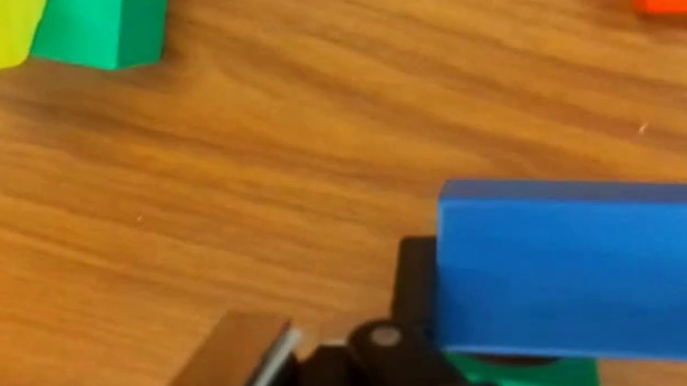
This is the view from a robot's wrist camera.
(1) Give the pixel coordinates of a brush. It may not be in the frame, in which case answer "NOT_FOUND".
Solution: NOT_FOUND
